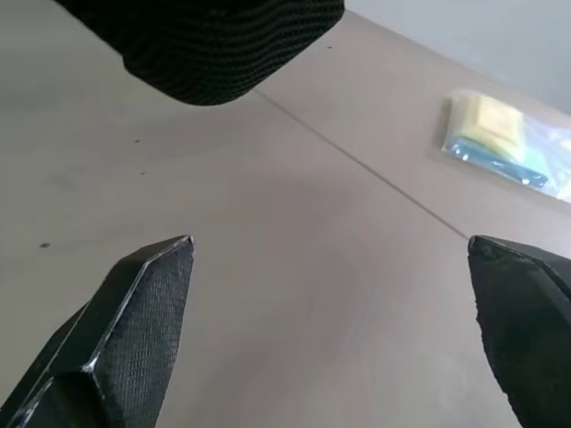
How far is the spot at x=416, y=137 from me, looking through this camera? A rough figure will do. 0.32 metres
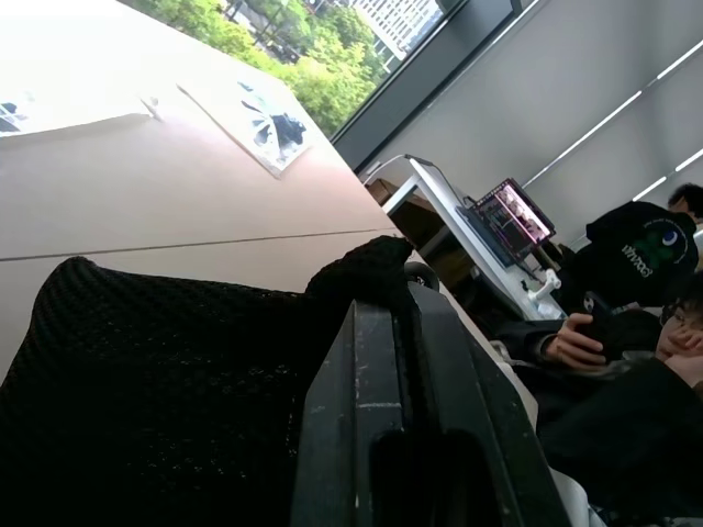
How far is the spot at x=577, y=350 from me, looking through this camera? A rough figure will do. 0.88 metres
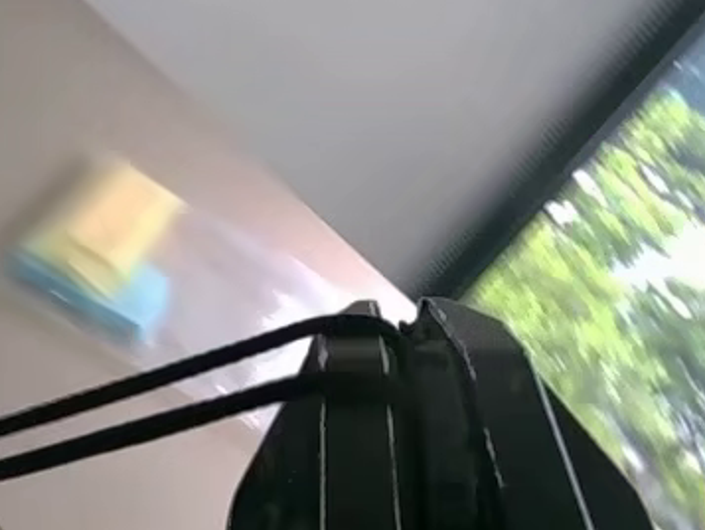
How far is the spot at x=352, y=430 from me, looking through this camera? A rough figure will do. 0.07 metres
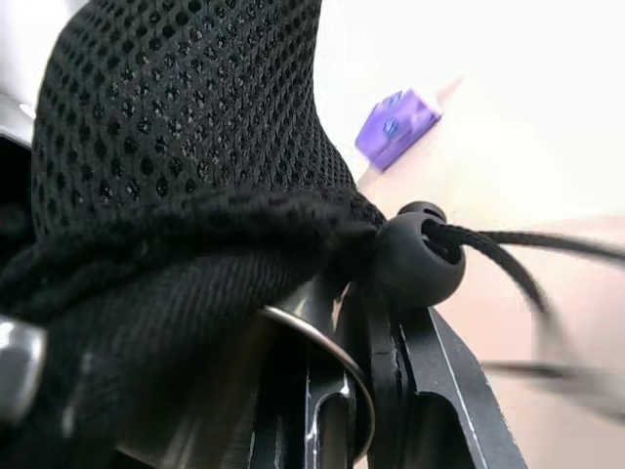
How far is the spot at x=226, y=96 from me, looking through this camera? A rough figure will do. 0.07 metres
